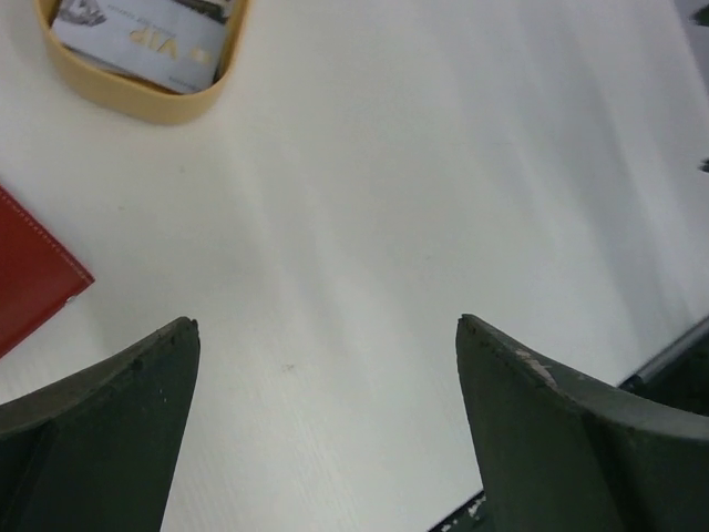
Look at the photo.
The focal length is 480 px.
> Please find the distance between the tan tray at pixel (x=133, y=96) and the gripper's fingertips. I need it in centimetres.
18.7 centimetres.
